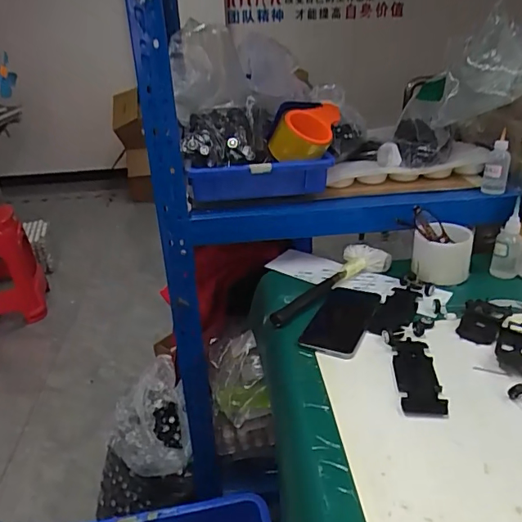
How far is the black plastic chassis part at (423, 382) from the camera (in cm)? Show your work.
Edge pixels: (409, 338), (426, 416)
Physical size across the line of sight ≈ 9.4 cm
Apparent size = √((426 − 409)² + (416 − 338)²) = 80 px
Focal length ≈ 480 px
Distance from the camera = focal length × physical size ÷ apparent size = 480 × 9.4 ÷ 80 = 56.4 cm
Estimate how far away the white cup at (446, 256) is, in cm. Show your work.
Edge pixels: (442, 222), (442, 286)
Physical size across the line of sight ≈ 10.3 cm
Apparent size = 286 − 222 = 64 px
Distance from the camera = focal length × physical size ÷ apparent size = 480 × 10.3 ÷ 64 = 77.2 cm
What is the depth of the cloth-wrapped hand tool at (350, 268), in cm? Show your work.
Edge pixels: (269, 319), (390, 255)
Physical size across the line of sight ≈ 21.4 cm
Apparent size = √((390 − 269)² + (319 − 255)²) = 137 px
Distance from the camera = focal length × physical size ÷ apparent size = 480 × 21.4 ÷ 137 = 75.0 cm
